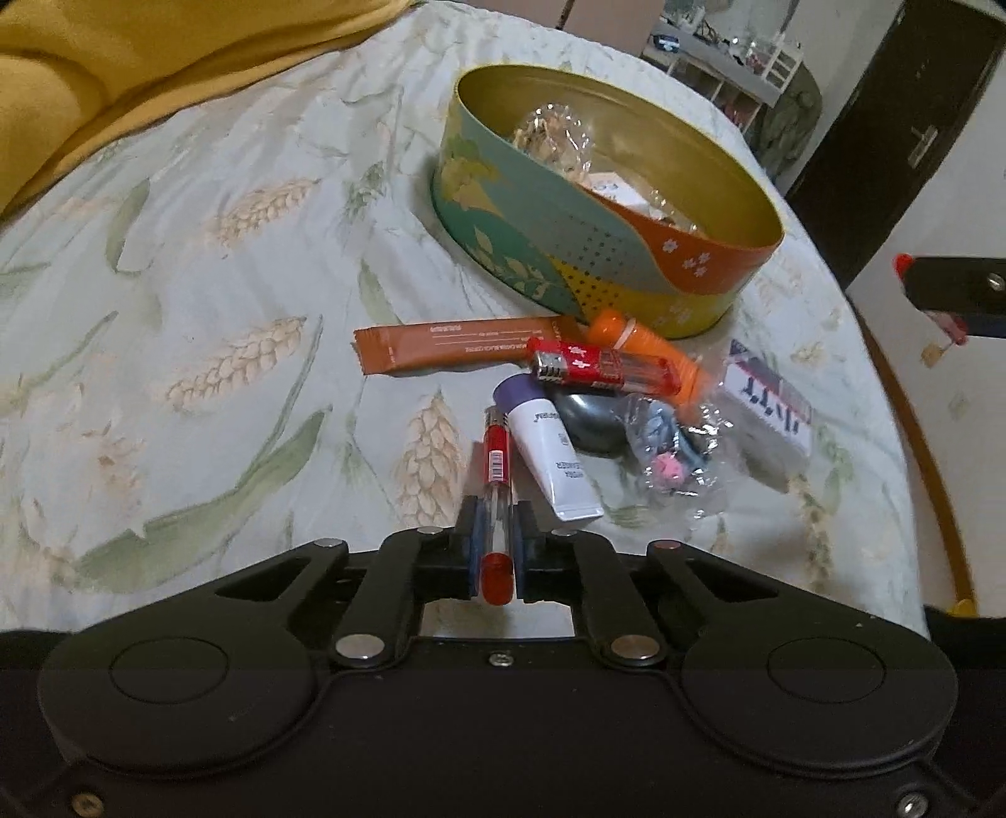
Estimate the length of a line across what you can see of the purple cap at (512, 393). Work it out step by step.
True span ~ 2.2 cm
Edge pixels: (495, 402), (538, 382)
Span in the image = sqrt((538 - 495)**2 + (402 - 382)**2) = 47 px
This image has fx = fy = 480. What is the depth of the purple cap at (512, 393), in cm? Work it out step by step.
Distance from the camera = focal length * true span / span in the image = 480 * 2.2 / 47 = 22.5 cm
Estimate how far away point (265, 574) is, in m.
0.079
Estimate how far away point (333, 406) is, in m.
0.195
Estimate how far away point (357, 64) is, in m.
0.408
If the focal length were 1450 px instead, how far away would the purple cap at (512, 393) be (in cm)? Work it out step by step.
Distance from the camera = focal length * true span / span in the image = 1450 * 2.2 / 47 = 67.9 cm
